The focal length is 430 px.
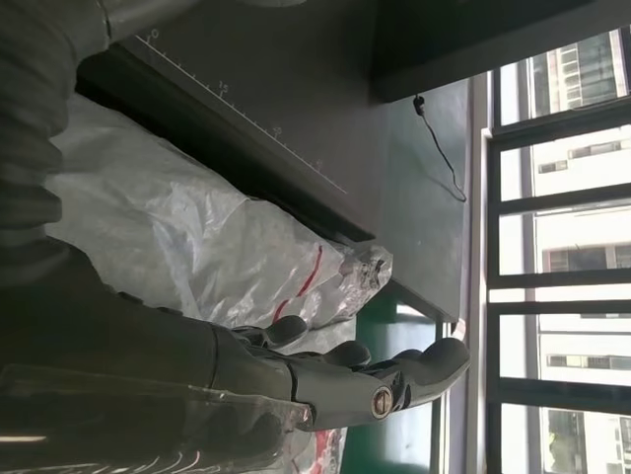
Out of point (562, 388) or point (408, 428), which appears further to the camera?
point (562, 388)

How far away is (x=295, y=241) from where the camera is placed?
305 millimetres

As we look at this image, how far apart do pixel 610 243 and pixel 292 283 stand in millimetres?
2582

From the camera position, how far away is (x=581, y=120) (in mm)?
2242

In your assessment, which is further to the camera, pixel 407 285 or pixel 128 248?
pixel 407 285

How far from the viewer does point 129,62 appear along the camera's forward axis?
0.215 meters

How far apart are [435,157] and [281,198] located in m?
0.318

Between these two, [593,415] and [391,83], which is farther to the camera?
[593,415]

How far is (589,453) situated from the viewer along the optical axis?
2024 millimetres

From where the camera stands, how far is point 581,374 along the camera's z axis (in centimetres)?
215.8

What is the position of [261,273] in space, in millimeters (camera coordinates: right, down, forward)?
(-36, 25, 294)

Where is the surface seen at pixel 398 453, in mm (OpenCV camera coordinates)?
(107, 277, 530)

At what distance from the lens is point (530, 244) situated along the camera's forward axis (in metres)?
2.523

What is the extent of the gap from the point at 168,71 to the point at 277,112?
0.259 ft

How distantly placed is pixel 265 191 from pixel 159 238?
0.096 metres

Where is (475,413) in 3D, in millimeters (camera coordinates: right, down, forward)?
(764, 841, 1949)

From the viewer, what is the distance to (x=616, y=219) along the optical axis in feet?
7.469

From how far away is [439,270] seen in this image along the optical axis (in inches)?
21.30

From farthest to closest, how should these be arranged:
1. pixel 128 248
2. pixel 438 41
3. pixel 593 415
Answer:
pixel 593 415, pixel 438 41, pixel 128 248

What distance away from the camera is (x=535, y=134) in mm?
2405

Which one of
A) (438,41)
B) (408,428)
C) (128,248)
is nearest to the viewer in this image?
(128,248)

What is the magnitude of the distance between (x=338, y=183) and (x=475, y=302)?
2033 millimetres

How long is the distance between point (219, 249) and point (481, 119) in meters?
2.465
